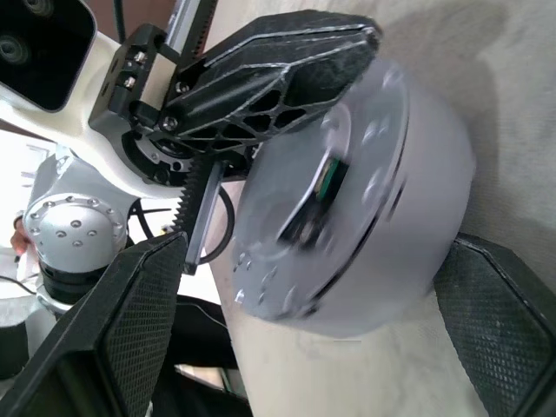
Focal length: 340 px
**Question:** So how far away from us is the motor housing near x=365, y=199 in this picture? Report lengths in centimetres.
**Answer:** 7.5 centimetres

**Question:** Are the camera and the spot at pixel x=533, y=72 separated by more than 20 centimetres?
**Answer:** Nope

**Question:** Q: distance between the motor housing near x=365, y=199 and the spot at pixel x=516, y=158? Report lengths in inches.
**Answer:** 1.7 inches

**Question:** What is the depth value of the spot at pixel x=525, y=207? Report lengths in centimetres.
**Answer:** 8.3 centimetres

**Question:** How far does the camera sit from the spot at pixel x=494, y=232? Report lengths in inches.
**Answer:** 3.5 inches

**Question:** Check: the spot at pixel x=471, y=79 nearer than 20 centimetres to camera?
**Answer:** Yep

